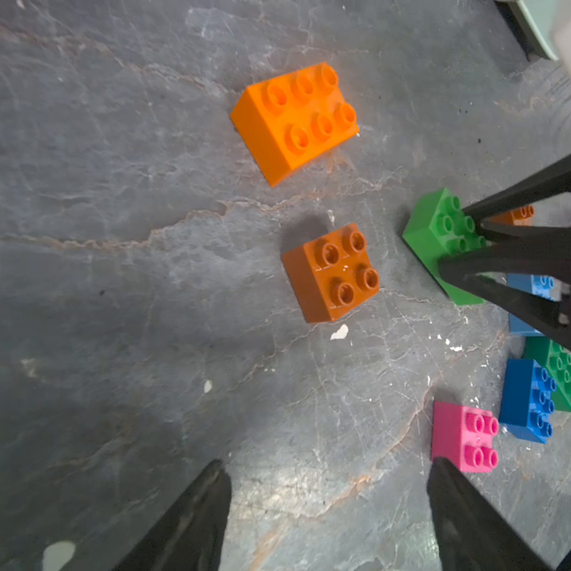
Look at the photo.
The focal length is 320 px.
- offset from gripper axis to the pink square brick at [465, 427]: right 0.075 meters, down 0.053 meters
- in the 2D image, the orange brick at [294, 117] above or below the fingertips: above
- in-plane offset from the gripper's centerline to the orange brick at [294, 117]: left 0.013 meters, up 0.088 meters
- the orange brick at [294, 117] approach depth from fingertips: 0.085 meters
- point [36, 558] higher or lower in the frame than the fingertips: lower
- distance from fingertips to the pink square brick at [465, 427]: 0.110 meters
